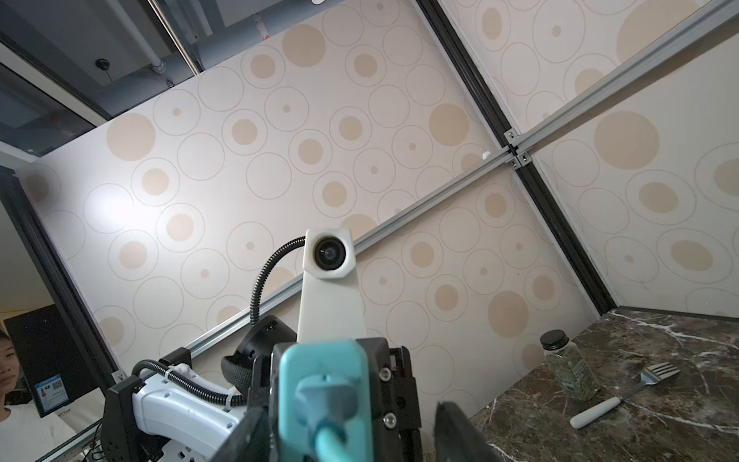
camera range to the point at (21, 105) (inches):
75.5
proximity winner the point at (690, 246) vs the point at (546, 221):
point at (690, 246)
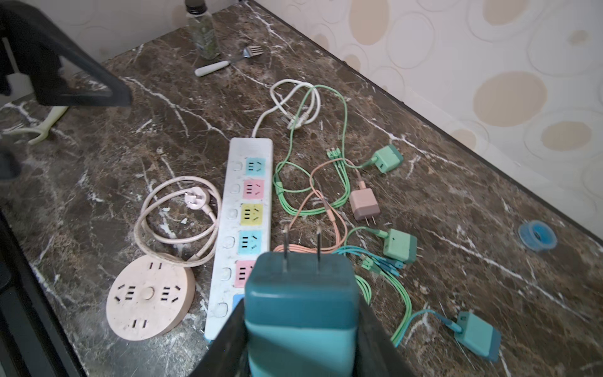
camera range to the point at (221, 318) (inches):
10.9
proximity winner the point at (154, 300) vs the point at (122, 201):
point at (154, 300)
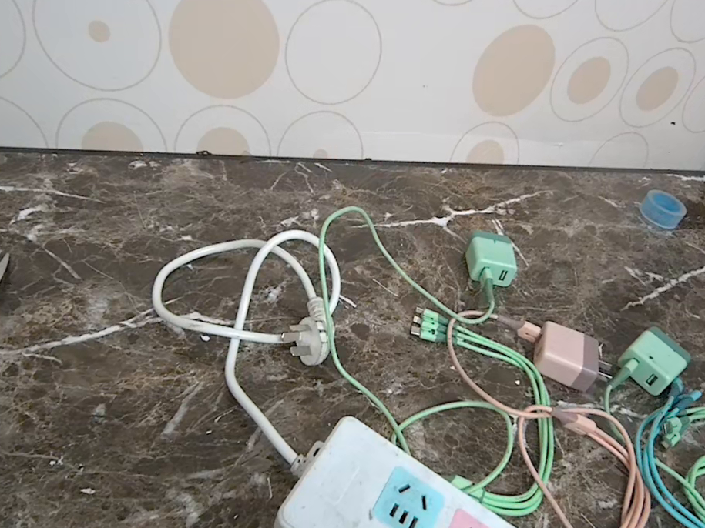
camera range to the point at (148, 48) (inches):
19.7
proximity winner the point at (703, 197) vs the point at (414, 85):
point at (414, 85)
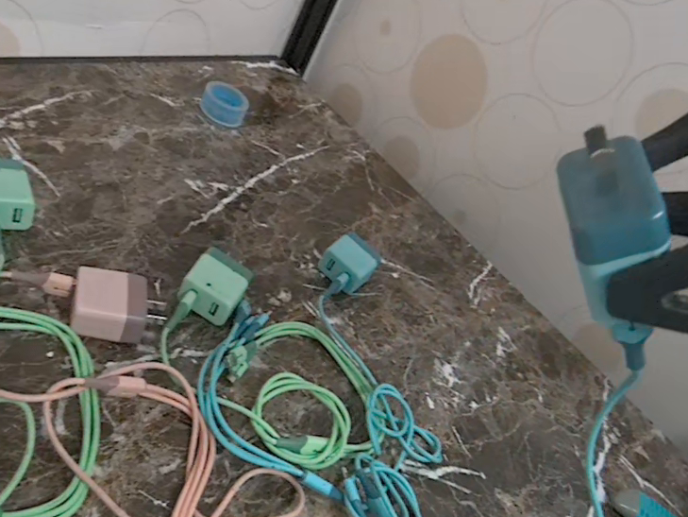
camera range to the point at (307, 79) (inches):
36.8
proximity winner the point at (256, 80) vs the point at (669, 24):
point at (669, 24)
